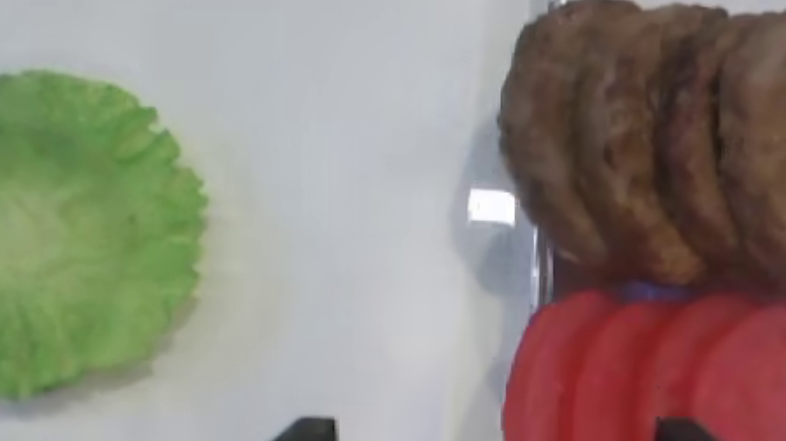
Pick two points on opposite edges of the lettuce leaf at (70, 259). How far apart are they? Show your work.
Real size ~ 10.7 cm
Edge pixels: (70, 76), (70, 387)
Size in pixels = 387 - 76 = 311 px
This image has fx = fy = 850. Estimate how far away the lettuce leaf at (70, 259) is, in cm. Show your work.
Depth = focal length * real size / size in pixels = 850 * 10.7 / 311 = 29.2 cm
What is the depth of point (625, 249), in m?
0.25
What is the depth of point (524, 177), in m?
0.24
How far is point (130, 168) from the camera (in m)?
0.29
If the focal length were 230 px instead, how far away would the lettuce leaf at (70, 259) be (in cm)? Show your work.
Depth = focal length * real size / size in pixels = 230 * 10.7 / 311 = 7.9 cm
